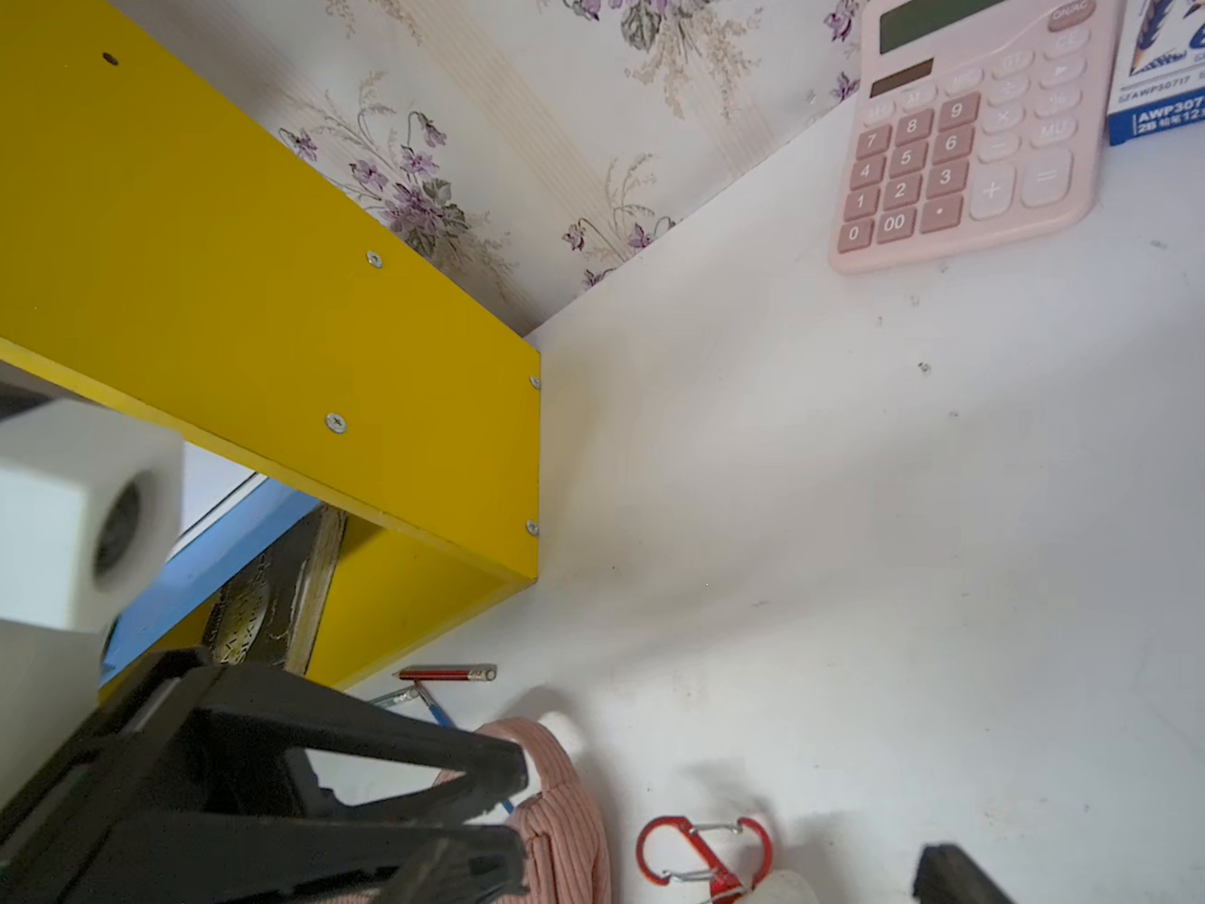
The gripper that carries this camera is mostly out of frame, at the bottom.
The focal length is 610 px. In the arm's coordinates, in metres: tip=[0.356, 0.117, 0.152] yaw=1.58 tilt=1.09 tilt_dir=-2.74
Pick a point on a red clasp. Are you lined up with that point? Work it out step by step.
Red clasp: at (722, 884)
Going straight down, the gripper lands at: (947, 881)
Gap right in the image: about -0.080 m
Gap up in the image: about -0.001 m
Image right, in the arm's axes = (cos(yaw), sin(yaw)) = (cos(1.58), sin(1.58)) = (-0.009, 1.000)
Image up, in the arm's axes = (-sin(yaw), cos(yaw)) = (-1.000, -0.009)
Move = gap right * image right + gap up * image up = -0.080 * (-0.009, 1.000) + (-0.001) * (-1.000, -0.009) = (0.002, -0.080) m
New position = tip + move = (0.356, 0.117) + (0.002, -0.080) = (0.358, 0.037) m
Distance to move = sqrt(0.002^2 + (-0.080)^2) = 0.080 m
Lined up (within 0.02 m)? 0.080 >= 0.02, so no
